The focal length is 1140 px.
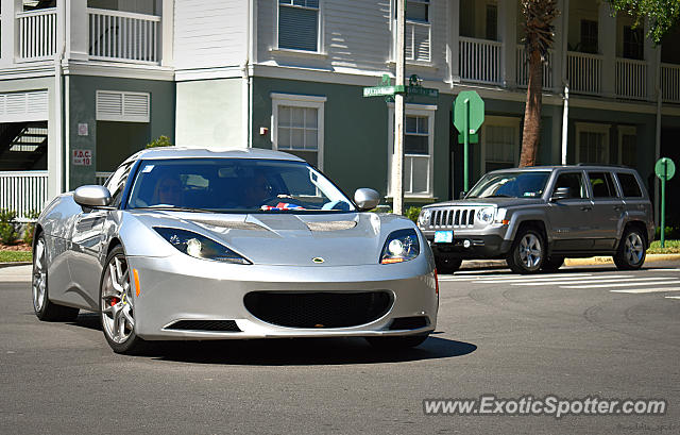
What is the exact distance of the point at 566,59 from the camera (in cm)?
3189

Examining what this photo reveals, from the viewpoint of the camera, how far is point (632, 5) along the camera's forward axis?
2803 centimetres

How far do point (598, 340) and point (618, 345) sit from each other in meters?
0.30

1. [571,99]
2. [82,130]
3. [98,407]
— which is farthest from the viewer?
[571,99]

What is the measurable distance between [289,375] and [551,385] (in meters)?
1.70

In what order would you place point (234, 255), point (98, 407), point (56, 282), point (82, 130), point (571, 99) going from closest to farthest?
point (98, 407) → point (234, 255) → point (56, 282) → point (82, 130) → point (571, 99)

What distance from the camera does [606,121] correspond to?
33.8 m

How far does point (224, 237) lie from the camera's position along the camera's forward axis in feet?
26.2

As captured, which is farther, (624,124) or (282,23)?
(624,124)

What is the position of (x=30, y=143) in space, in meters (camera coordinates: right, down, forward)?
(-7.53, -1.81, 27.67)

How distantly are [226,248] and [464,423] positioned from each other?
252cm

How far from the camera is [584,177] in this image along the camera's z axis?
1975 cm

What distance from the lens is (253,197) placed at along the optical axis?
920cm

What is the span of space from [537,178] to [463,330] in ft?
30.7

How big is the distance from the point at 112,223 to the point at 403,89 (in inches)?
558

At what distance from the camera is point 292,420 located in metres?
6.03

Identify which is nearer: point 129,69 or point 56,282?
point 56,282

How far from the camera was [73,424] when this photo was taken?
19.2 feet

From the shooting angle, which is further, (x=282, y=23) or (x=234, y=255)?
(x=282, y=23)

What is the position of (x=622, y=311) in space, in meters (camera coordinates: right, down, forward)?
(3.10, 1.03, 12.50)

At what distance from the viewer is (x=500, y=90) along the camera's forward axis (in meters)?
30.0

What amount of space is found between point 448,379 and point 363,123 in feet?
65.9

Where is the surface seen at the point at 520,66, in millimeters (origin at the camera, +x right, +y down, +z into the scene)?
(4883, -4091, 30859)
